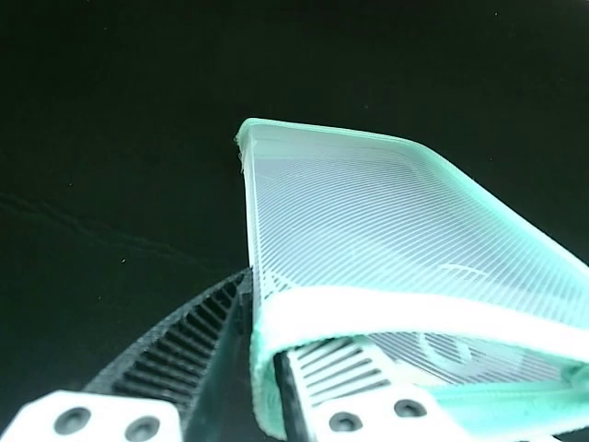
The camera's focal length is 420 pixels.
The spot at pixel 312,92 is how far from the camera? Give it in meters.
Approximately 0.28 m.
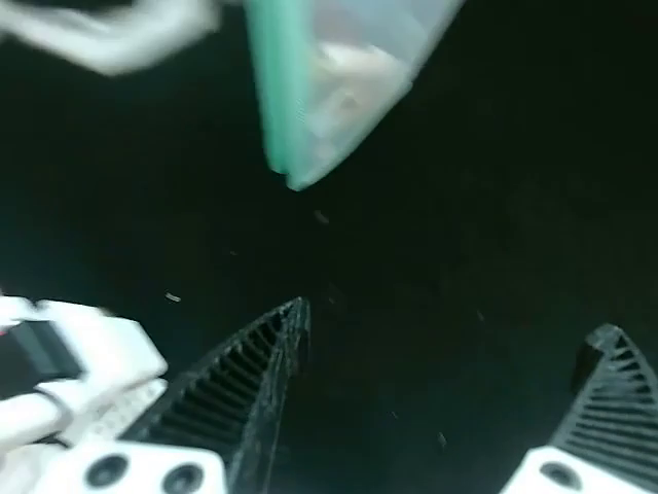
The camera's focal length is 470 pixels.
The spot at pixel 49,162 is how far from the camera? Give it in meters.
Approximately 0.38 m.
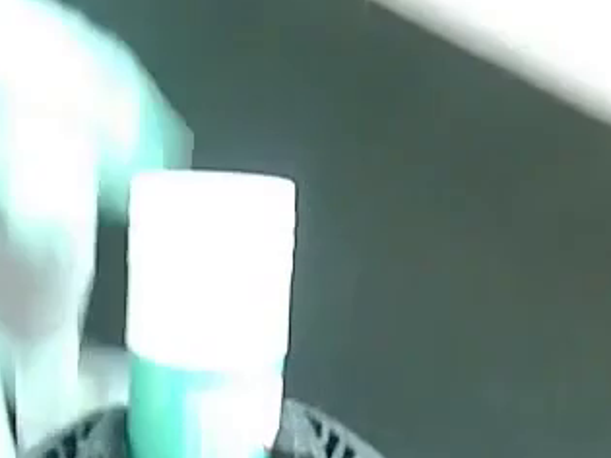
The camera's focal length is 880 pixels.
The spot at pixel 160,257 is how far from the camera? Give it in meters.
Approximately 0.12 m.
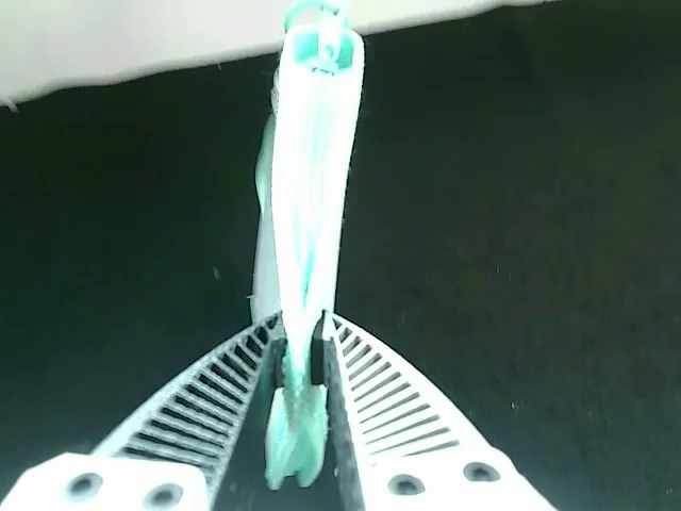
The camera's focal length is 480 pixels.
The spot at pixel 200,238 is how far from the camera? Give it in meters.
Approximately 0.34 m.
